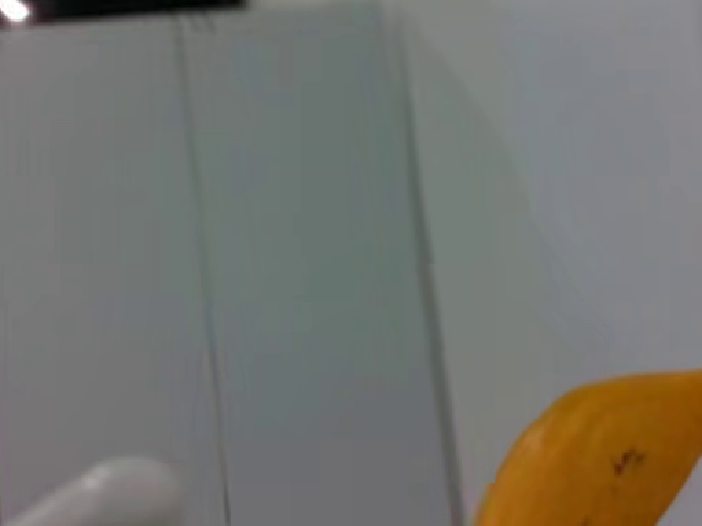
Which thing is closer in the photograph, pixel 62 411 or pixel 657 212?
pixel 657 212

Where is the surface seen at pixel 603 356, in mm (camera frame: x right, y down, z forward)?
(240, 89, 804)

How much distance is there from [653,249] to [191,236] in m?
0.88

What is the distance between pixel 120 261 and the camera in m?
1.41

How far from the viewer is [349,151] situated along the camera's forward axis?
1429 mm

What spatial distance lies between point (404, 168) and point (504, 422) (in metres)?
0.51

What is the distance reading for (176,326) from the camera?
1397mm

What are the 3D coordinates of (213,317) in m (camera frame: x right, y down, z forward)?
(-0.232, 0.093, 1.399)

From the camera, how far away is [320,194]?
142.1 centimetres

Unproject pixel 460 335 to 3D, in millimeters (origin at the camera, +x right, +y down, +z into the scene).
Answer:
(162, 107, 1235)

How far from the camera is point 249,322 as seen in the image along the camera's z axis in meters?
1.40

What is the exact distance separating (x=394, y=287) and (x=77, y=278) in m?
0.54

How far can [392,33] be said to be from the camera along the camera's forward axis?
143.9 centimetres

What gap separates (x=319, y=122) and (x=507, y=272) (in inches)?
21.41

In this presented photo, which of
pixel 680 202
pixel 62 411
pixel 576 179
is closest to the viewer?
pixel 680 202

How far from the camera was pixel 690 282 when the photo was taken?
0.65 meters

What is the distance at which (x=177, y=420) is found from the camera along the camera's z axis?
1381mm

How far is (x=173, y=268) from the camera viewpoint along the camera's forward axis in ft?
4.61

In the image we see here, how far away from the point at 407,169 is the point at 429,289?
0.21 meters

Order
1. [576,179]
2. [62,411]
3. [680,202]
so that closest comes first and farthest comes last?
[680,202], [576,179], [62,411]

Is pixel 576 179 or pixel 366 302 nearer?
pixel 576 179

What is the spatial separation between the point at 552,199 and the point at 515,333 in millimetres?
209

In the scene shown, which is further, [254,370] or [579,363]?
[254,370]
